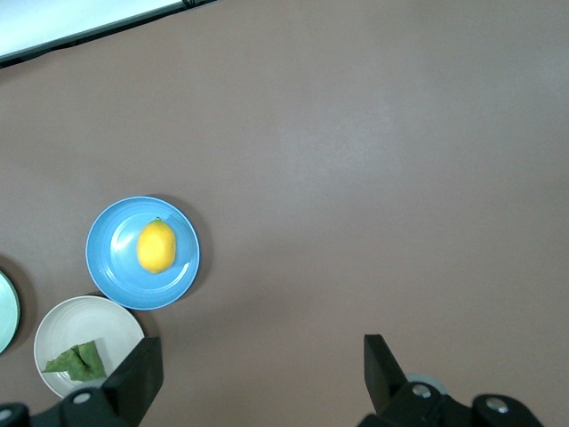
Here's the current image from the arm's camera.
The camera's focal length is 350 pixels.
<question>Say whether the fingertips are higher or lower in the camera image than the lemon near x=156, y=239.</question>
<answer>Lower</answer>
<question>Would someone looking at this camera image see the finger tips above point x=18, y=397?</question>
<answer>Yes</answer>
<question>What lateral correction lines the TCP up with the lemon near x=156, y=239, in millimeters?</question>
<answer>Left 195 mm</answer>
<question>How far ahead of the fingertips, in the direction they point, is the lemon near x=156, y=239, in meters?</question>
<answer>0.392 m</answer>
